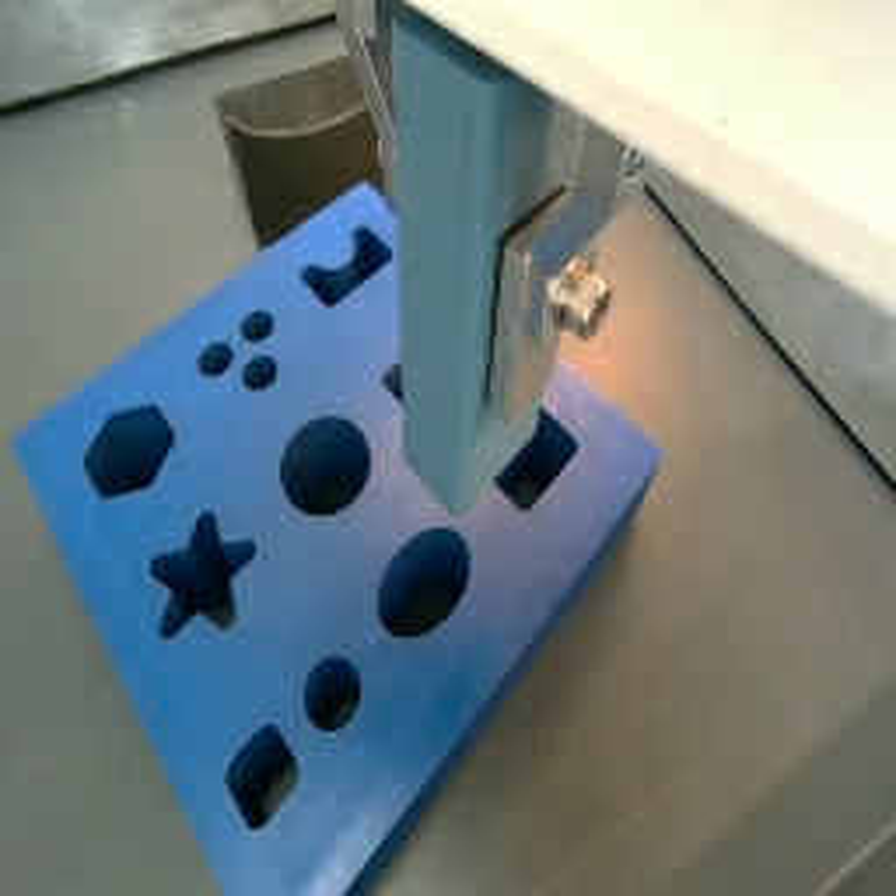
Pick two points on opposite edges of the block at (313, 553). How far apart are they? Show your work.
Actual size ≈ 23.2 cm
Edge pixels: (110, 370), (490, 712)
Size in the image = √((490 - 110)² + (712 - 370)²) = 511 px
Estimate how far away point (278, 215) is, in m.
0.397
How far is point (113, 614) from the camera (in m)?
0.229
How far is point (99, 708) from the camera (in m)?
0.261
